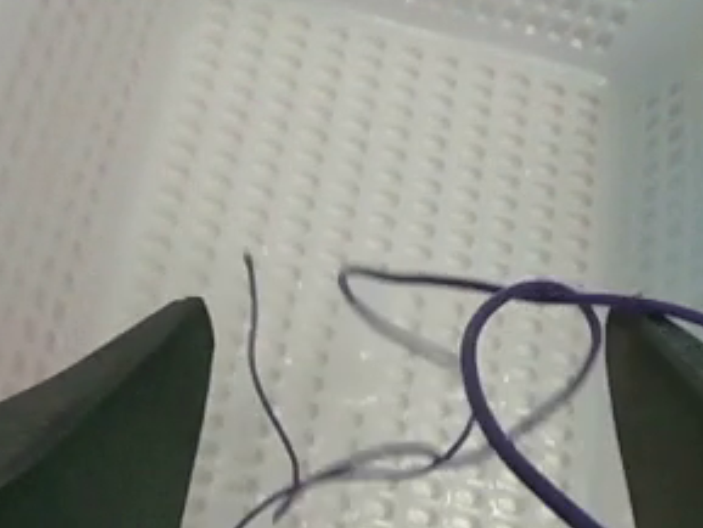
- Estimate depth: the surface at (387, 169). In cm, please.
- Depth: 36.9 centimeters.
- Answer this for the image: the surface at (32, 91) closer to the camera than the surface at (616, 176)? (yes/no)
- yes
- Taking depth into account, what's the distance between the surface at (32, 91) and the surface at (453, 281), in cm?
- About 16.4 centimeters apart.
